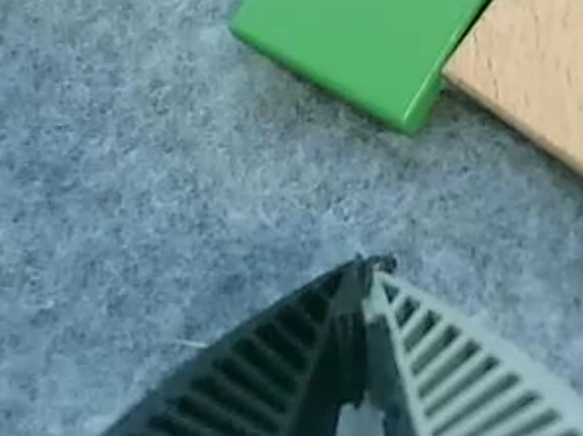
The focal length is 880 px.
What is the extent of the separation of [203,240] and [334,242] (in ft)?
0.080

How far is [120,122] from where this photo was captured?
0.554 feet

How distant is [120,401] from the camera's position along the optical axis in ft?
0.533

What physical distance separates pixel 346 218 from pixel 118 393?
0.167ft

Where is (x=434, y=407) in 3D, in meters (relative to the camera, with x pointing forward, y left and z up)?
(0.097, -0.016, -0.021)

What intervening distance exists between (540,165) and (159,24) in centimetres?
7.6

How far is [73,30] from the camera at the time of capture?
0.175m

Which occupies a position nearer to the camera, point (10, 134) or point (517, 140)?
point (517, 140)

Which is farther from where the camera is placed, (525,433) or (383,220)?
(383,220)

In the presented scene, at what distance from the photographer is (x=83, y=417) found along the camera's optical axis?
16.5cm

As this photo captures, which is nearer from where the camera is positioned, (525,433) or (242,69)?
(525,433)

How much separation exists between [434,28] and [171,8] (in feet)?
0.180

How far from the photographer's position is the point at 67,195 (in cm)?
17.1

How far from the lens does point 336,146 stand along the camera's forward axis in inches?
6.05

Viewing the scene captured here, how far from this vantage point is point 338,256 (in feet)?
0.495

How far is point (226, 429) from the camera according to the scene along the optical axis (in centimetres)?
9.9

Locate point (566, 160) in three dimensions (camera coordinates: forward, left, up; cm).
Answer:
(13.2, -4.2, 0.9)
